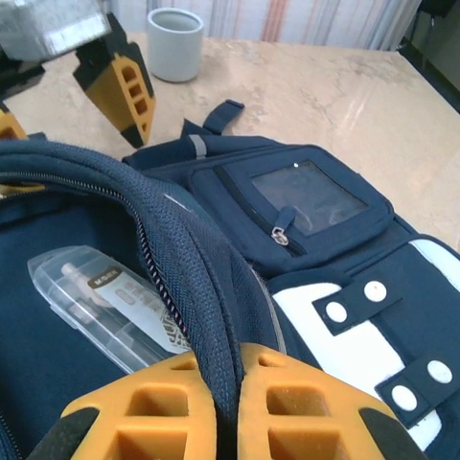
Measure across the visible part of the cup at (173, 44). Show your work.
True span ≈ 7.2 cm
Endpoints: (148, 43), (201, 46)
Span in the image = √((201 − 148)² + (46 − 43)²) = 53 px
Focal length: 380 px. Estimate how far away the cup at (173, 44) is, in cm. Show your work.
Distance = focal length × true span / span in the image = 380 × 7.2 / 53 = 51.6 cm
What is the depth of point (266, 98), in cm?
54.3
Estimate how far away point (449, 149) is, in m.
0.52
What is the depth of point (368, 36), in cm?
70.3
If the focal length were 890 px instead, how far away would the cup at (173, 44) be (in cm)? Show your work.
Distance = focal length × true span / span in the image = 890 × 7.2 / 53 = 120.9 cm
